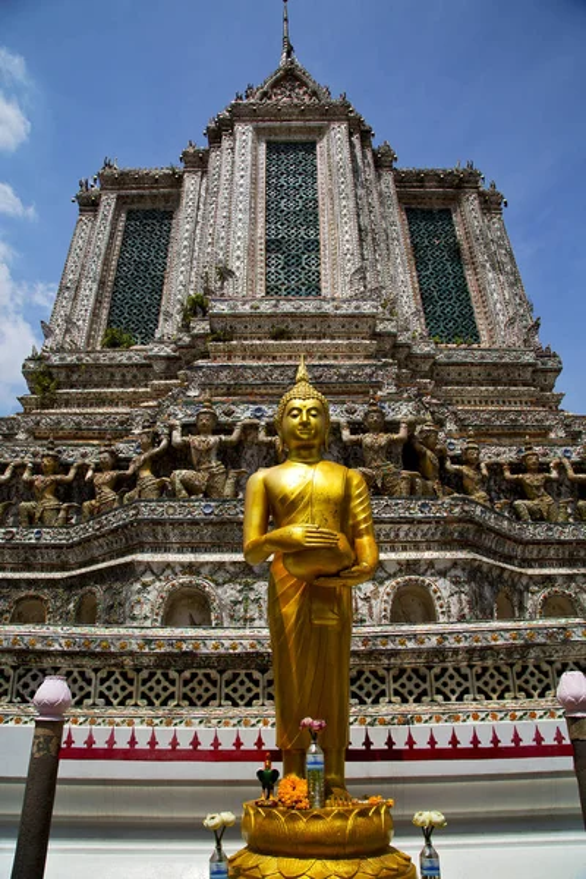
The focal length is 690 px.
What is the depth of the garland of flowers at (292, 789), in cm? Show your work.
Endpoints: (292, 774), (292, 808)
Actual span: about 19.4 cm
Apparent span = 808 - 774 = 34 px
Depth = focal length * actual span / apparent span = 690 * 19.4 / 34 = 393.7 cm
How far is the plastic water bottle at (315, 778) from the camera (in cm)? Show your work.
Endpoints: (314, 741), (314, 808)
Actual span: about 37.9 cm
Apparent span = 808 - 741 = 67 px
Depth = focal length * actual span / apparent span = 690 * 37.9 / 67 = 390.3 cm
